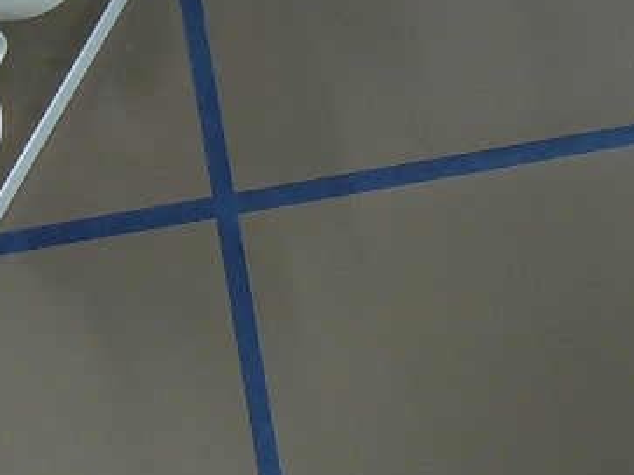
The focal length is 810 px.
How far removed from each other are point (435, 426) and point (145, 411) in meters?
0.13

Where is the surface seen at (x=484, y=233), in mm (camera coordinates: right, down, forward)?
(79, -2, 378)

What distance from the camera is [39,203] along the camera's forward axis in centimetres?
37.6

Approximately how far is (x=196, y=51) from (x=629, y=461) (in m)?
0.28

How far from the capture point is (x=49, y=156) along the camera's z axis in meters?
0.38

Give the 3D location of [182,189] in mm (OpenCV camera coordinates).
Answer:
(-61, -22, 377)

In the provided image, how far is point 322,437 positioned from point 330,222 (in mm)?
98

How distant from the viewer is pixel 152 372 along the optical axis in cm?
37.3

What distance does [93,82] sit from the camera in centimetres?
37.9

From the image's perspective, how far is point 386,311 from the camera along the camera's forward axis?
1.233 feet

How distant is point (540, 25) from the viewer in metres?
0.38

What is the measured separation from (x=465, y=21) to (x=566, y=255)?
0.12m

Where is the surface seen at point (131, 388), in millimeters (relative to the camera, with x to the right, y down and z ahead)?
(-82, 67, 372)

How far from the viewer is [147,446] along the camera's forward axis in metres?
0.37

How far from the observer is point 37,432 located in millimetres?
371

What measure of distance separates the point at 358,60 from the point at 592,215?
5.27 inches

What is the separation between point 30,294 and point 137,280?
1.84 inches

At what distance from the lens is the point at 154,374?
37.3 centimetres
